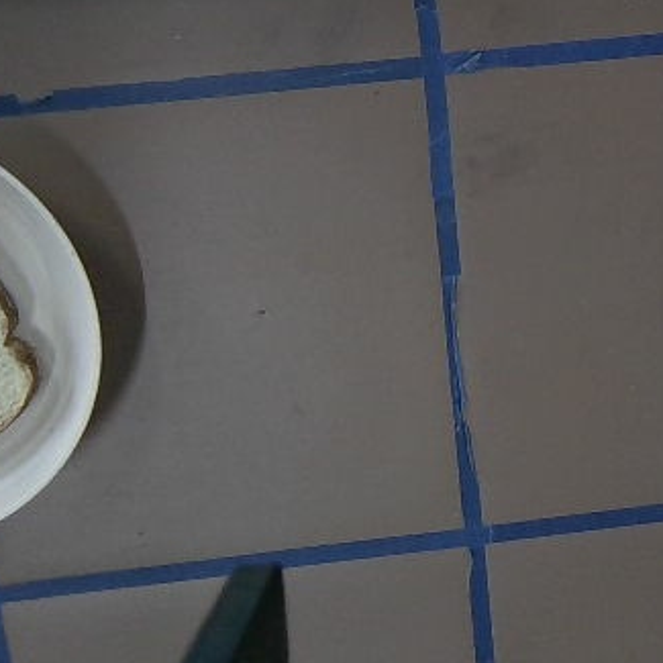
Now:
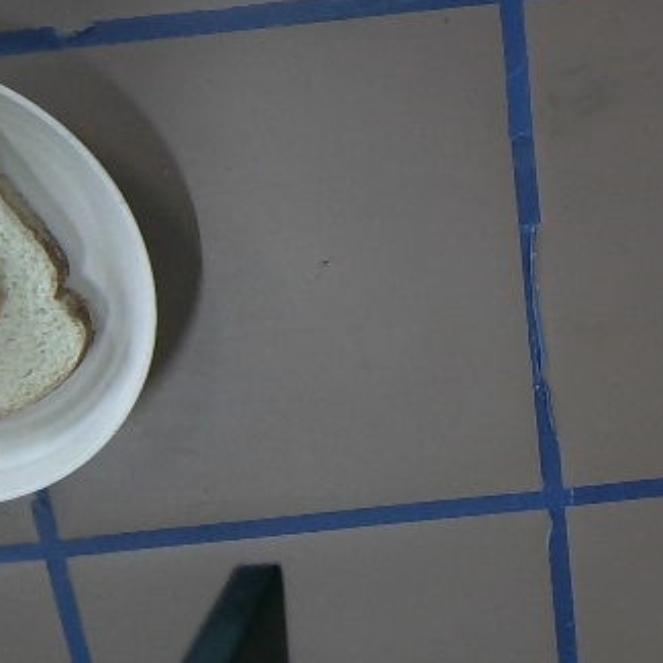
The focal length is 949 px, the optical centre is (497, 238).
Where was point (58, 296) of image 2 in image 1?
[7, 343]
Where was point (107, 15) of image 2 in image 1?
[65, 83]
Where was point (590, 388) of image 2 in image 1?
[508, 429]
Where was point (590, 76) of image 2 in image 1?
[505, 143]
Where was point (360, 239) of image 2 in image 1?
[295, 290]
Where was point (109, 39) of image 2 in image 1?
[66, 106]
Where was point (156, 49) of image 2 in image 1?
[110, 115]
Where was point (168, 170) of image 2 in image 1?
[117, 225]
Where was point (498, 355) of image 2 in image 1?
[423, 399]
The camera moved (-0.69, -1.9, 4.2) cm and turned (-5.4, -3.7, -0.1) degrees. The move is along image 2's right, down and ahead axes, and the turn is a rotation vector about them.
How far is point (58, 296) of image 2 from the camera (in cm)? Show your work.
Same point in image 1: (7, 343)
Lens distortion: small
Corrected for the turn = (7, 343) rotated by (5.4, 3.7, 0.1) degrees = (85, 251)
Parallax in y = 251 - 296 = -45 px
Pixels from centre = 251 - 238 = 13 px
Depth = (focal length · move down - pixels from centre · move ahead) / parallax = (949 · (-1.9) - 13 · 4.2) / (-45) = (-1803.1 - 54.6) / (-45) = -1857.7 / (-45) = 41.3 cm
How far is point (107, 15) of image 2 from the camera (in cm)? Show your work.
Same point in image 1: (65, 83)
Lens distortion: small
Corrected for the turn = (65, 83) rotated by (5.4, 3.7, 0.1) degrees = (130, -6)
Parallax in x = 130 - 107 = 23 px
Pixels from centre = 130 - 497 = -367 px
Depth = (focal length · move right - pixels from centre · move ahead) / parallax = (949 · (-0.69) - (-367) · 4.2) / 23 = (-654.81 - (-1541.4)) / 23 = 886.59 / 23 = 38.5 cm
